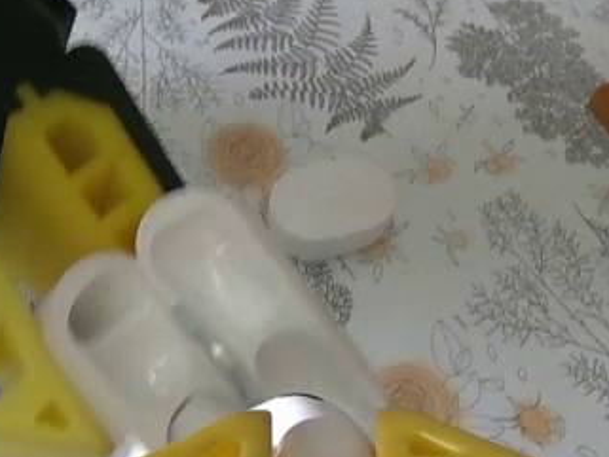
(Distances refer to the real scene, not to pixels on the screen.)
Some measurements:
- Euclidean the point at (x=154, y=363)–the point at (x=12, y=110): 5.3 cm
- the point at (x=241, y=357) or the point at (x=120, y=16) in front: the point at (x=241, y=357)
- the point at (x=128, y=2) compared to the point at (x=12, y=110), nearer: the point at (x=12, y=110)
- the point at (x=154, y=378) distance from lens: 13.5 cm
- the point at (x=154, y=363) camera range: 13.6 cm
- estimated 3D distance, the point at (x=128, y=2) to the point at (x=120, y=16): 1.2 cm
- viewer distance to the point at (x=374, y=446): 8.9 cm
